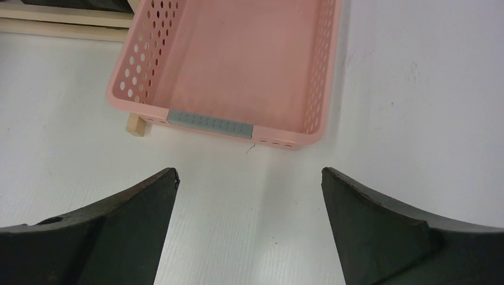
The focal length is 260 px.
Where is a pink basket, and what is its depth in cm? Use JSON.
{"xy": [223, 71], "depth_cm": 34.0}
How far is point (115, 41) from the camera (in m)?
0.345
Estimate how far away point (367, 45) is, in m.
0.356
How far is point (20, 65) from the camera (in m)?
0.340
